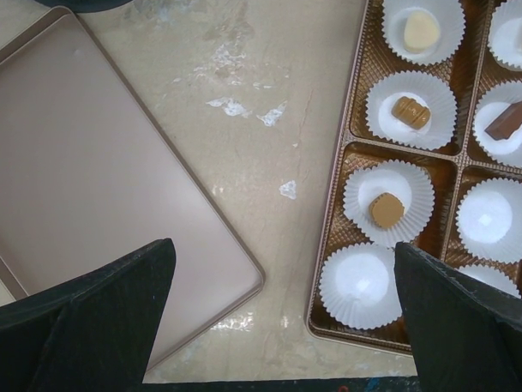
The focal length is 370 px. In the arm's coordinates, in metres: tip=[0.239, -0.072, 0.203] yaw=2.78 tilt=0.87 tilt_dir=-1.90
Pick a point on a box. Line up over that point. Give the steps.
Box: at (447, 157)
Going straight down, the gripper lands at: (299, 220)
Offset right in the picture ≈ 0.119 m
Offset up in the picture ≈ 0.053 m
Picture right, in the arm's axes = (cos(yaw), sin(yaw)) = (cos(2.78), sin(2.78)) = (-0.935, 0.354)
Picture up, in the arm's axes = (-sin(yaw), cos(yaw)) = (-0.354, -0.935)
Move = offset right * picture right + offset up * picture up = 0.119 * (-0.935, 0.354) + 0.053 * (-0.354, -0.935) = (-0.130, -0.007) m
Target = tip + move = (0.239, -0.072) + (-0.130, -0.007) = (0.109, -0.079) m
Distance to move = sqrt((-0.130)^2 + (-0.007)^2) = 0.130 m
Lined up already (within 0.02 m)? 0.130 >= 0.02, so no
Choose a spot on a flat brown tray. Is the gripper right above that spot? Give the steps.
Flat brown tray: at (80, 152)
Going straight down, the gripper lands at: (299, 220)
Offset right in the picture ≈ -0.211 m
Offset up in the picture ≈ 0.062 m
Picture right, in the arm's axes = (cos(yaw), sin(yaw)) = (cos(2.78), sin(2.78)) = (-0.935, 0.354)
Picture up, in the arm's axes = (-sin(yaw), cos(yaw)) = (-0.354, -0.935)
Move = offset right * picture right + offset up * picture up = -0.211 * (-0.935, 0.354) + 0.062 * (-0.354, -0.935) = (0.175, -0.133) m
Target = tip + move = (0.239, -0.072) + (0.175, -0.133) = (0.414, -0.205) m
Distance to move = sqrt(0.175^2 + (-0.133)^2) = 0.220 m
Lined up (within 0.02 m)? 0.220 >= 0.02, so no
